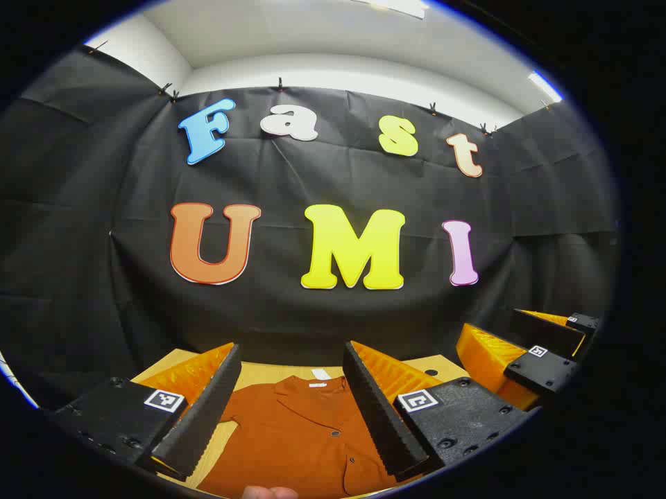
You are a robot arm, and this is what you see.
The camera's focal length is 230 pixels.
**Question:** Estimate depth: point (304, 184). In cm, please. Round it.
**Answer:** 73 centimetres.

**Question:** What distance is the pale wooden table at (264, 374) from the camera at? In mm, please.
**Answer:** Somewhere near 616 millimetres.

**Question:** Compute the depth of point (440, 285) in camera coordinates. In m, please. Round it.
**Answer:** 0.77 metres or so.

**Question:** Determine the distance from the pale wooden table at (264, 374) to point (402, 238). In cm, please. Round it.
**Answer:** Approximately 71 centimetres.

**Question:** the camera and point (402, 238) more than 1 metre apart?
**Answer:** No.

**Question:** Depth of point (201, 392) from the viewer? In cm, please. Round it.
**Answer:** About 7 centimetres.

